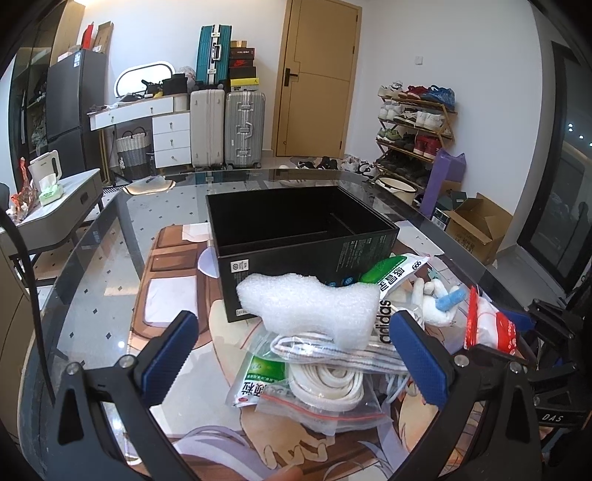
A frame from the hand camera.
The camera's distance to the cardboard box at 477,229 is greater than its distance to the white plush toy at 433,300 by 810 mm.
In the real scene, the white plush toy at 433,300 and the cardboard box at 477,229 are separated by 1225 mm, point to point.
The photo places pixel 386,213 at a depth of 436 mm.
